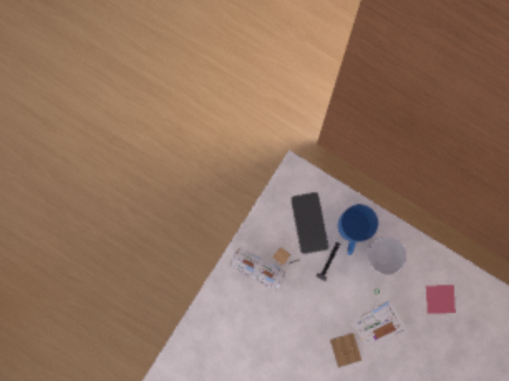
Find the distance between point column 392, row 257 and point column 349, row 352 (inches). 10.1 in
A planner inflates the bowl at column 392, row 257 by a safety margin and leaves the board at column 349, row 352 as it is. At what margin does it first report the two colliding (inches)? 6.3 in
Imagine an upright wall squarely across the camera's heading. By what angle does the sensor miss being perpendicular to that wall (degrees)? 9 degrees
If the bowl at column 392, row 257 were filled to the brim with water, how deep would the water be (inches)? 1.8 in
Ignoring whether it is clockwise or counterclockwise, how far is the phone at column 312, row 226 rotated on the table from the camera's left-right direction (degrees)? 80 degrees
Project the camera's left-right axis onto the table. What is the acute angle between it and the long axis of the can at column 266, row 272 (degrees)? 29 degrees
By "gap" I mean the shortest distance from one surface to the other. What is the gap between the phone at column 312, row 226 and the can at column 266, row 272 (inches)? 2.5 in
